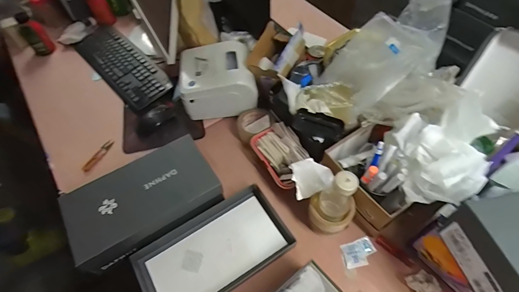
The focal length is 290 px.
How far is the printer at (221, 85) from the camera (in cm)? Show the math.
Edges: (175, 90), (258, 90)
True size ≈ 23.0 cm
Apparent size = 258 - 175 = 83 px
Distance = focal length · true size / apparent size = 290 · 23.0 / 83 = 80.4 cm
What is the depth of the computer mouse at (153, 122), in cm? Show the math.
Edges: (137, 133), (171, 106)
True size ≈ 11.8 cm
Apparent size = √((171 - 137)² + (133 - 106)²) = 43 px
Distance = focal length · true size / apparent size = 290 · 11.8 / 43 = 79.6 cm
